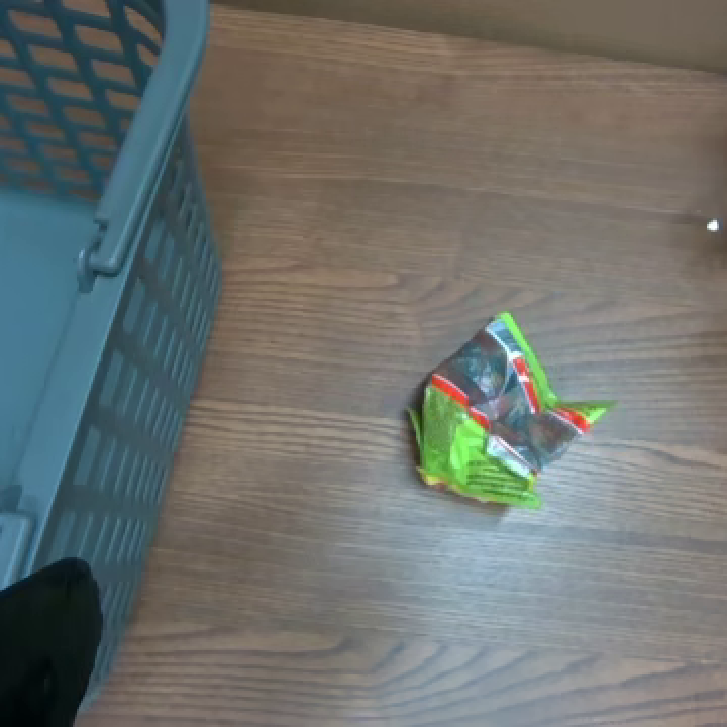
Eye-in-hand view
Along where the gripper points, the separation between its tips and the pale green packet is 0.344m.
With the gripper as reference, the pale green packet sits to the right.
